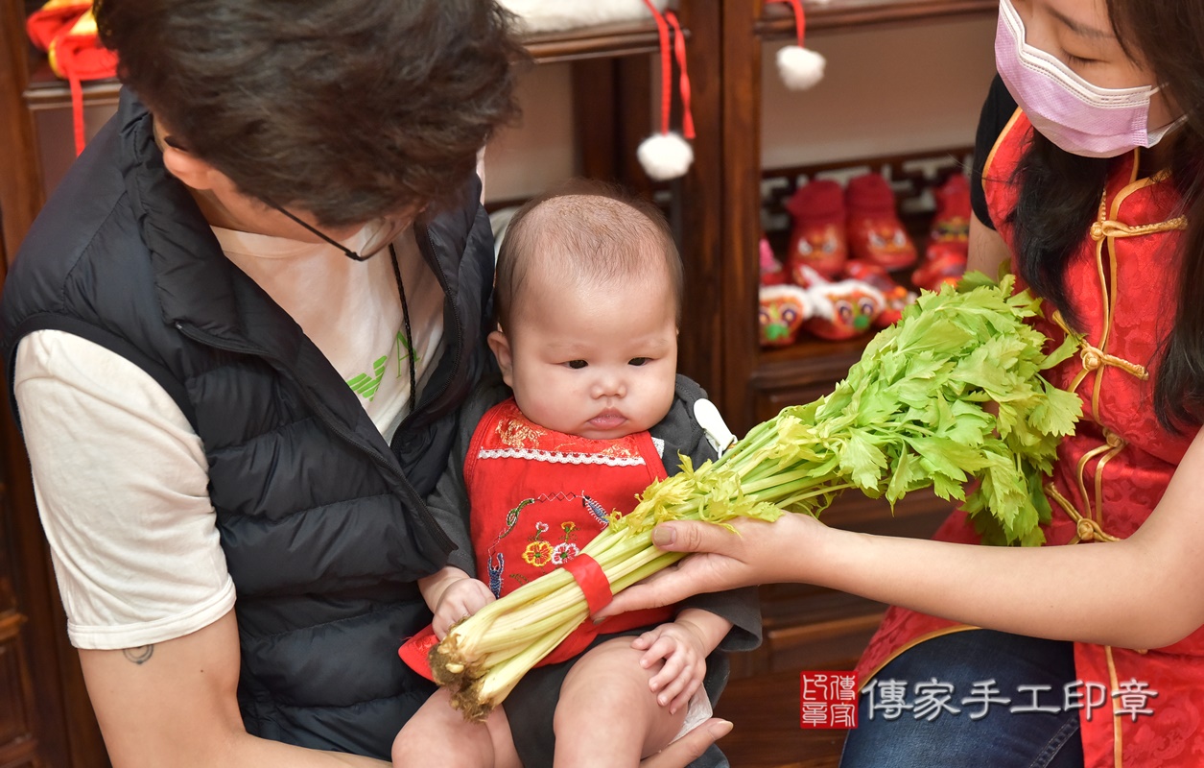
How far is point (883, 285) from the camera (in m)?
2.578
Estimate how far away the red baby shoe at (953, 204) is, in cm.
274.0
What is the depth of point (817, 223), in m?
2.627
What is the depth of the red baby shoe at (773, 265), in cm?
261.5
